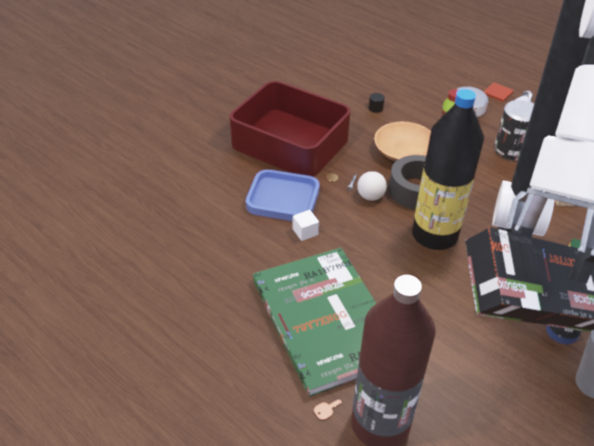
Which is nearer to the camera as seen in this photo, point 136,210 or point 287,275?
point 287,275

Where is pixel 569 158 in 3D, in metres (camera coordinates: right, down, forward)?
(0.289, -0.068, 0.711)

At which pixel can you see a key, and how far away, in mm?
(325, 410), 1002 mm

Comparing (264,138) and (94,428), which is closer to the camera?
(94,428)

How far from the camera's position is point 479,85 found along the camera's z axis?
5.388 ft

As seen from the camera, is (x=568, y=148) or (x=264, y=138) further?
(x=264, y=138)

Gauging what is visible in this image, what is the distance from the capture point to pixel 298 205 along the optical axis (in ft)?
4.334

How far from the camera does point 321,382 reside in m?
1.017

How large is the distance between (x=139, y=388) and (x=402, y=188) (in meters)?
0.614

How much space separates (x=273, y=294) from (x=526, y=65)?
997 millimetres

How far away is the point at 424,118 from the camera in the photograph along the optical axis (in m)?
1.542

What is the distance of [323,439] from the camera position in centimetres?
97.1

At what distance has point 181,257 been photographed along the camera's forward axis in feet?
4.009

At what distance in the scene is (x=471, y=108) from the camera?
1064 millimetres

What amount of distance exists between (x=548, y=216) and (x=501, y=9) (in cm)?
108.7

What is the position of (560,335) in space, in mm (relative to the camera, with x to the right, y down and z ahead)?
(427, 183, 1088)

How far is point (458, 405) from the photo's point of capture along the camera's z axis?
1.014 meters

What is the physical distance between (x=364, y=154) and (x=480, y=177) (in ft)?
0.810

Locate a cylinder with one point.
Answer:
(376, 102)
